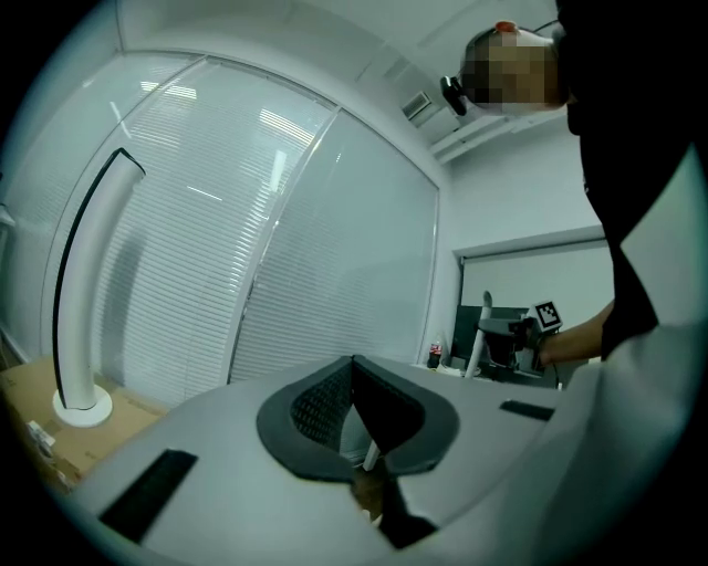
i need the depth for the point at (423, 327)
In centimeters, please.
Roughly 113.1 centimeters from the viewpoint.

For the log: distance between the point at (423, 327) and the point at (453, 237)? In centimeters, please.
About 92.1 centimeters apart.

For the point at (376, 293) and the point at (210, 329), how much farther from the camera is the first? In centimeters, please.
The point at (376, 293) is farther by 41.2 centimeters.

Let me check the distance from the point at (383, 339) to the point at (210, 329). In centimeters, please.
Roughly 84.9 centimeters.

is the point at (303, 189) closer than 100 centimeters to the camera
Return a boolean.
True

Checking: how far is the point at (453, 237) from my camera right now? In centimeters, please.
Around 141.9 centimeters.

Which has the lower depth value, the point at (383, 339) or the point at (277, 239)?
the point at (277, 239)

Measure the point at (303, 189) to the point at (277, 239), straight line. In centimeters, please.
Looks like 28.6 centimeters.

